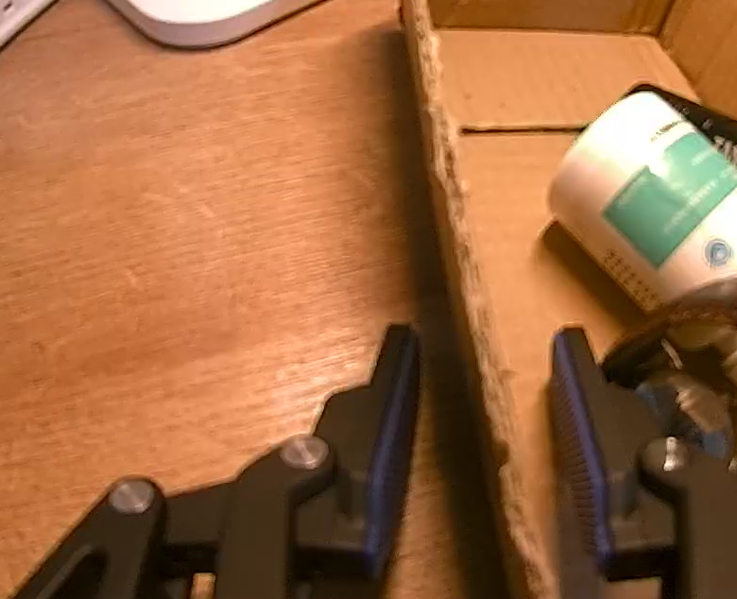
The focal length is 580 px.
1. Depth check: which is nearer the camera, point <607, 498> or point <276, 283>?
point <607, 498>
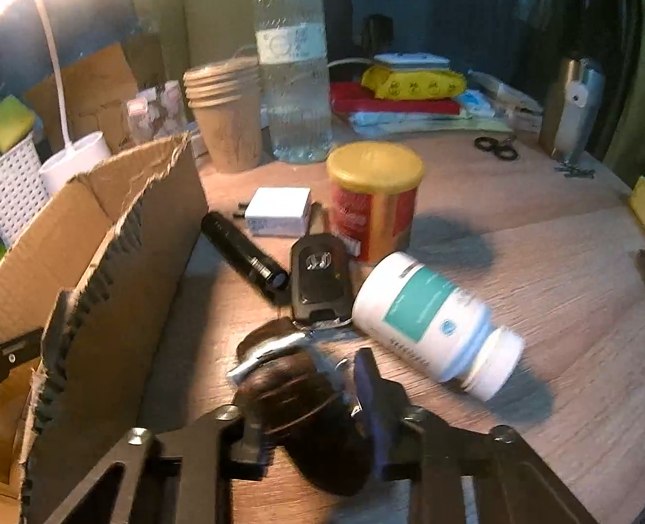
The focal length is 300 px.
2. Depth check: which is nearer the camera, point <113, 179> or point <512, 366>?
point <512, 366>
